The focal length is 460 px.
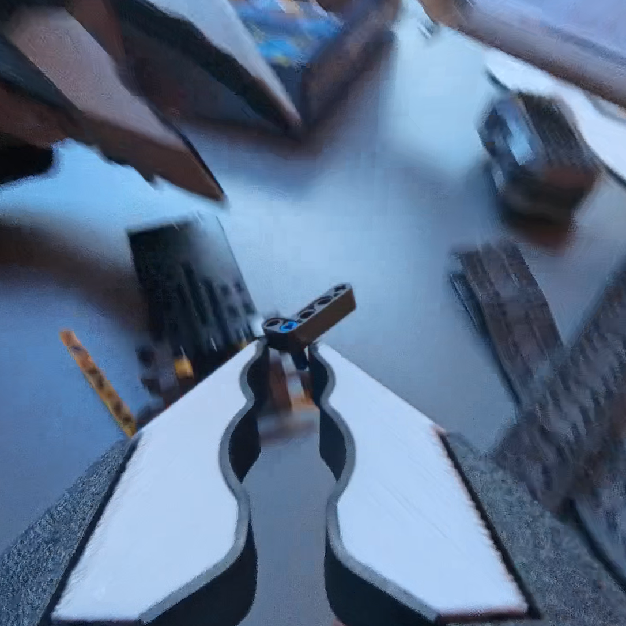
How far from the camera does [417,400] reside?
24.5cm

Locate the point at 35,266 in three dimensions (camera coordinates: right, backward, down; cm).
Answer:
(-18.2, -30.5, -2.7)

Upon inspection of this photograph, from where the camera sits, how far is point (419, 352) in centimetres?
26.6

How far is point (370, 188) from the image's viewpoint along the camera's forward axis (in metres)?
0.365

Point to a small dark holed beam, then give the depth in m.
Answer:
[312, 311], 0.150 m

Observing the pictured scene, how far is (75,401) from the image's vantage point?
239 millimetres

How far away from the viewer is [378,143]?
1.325 ft

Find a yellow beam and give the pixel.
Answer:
(99, 383)

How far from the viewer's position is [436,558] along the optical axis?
6.6 centimetres

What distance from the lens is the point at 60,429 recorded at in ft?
0.748

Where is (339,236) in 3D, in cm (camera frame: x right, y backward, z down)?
(1.7, -33.0, -4.7)

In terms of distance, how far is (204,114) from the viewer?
42.2 cm
